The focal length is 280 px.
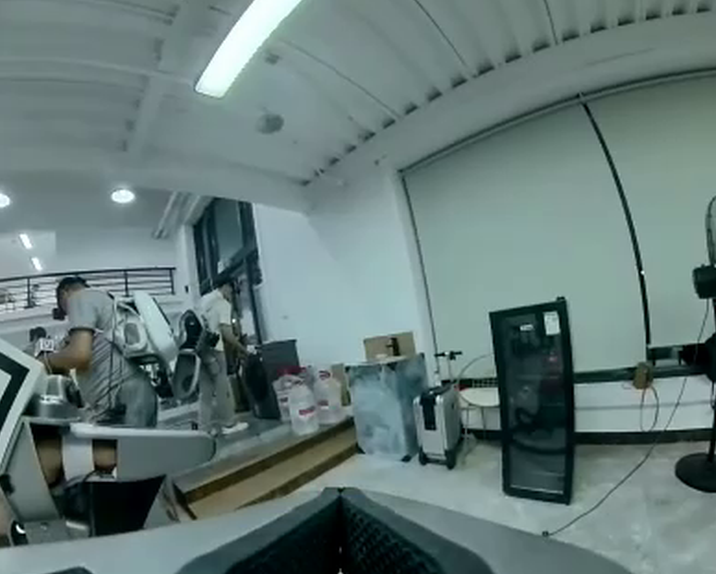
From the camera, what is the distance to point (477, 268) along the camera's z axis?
2439mm

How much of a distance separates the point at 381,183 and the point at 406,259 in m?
0.851

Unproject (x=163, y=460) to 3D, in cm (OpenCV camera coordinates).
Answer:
(-12.6, 10.5, 13.0)

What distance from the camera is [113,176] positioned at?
1.857 metres

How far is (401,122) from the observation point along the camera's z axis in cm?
262.2

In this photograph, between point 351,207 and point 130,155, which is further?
point 351,207

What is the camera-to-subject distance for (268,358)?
2908 mm

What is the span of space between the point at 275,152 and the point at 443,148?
163.7 cm

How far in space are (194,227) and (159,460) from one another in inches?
336.82

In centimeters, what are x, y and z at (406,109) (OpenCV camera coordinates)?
(46.4, -169.1, 252.8)

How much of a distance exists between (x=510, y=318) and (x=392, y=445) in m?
1.413

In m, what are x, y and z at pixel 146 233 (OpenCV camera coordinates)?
(-5.780, -1.758, 6.678)

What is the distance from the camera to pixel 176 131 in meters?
2.029

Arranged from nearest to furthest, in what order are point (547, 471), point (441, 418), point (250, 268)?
point (547, 471) → point (441, 418) → point (250, 268)

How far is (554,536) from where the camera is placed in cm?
80.0

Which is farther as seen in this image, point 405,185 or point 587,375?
point 405,185

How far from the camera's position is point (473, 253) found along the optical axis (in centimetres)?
246.9

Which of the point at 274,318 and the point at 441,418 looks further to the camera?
the point at 274,318

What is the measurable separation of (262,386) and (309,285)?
54.63 inches

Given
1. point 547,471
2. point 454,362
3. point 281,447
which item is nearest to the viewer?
point 547,471

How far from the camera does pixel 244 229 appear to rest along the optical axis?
5266mm

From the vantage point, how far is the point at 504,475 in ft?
4.094

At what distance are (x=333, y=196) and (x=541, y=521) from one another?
3.424m
